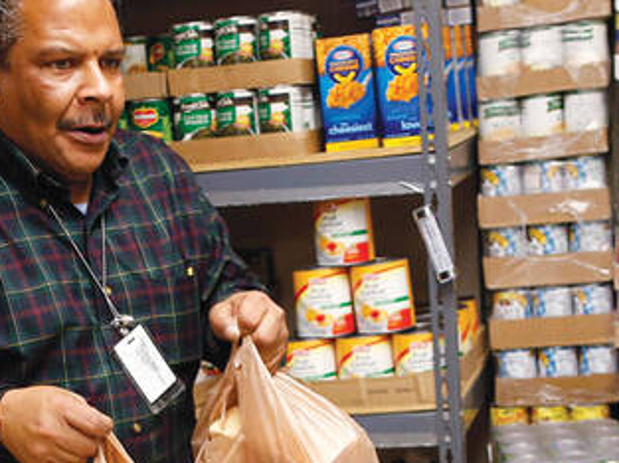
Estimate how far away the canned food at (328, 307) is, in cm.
230.9
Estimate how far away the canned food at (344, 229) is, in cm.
226.4
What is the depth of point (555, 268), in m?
2.51
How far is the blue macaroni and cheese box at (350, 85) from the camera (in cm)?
223.2
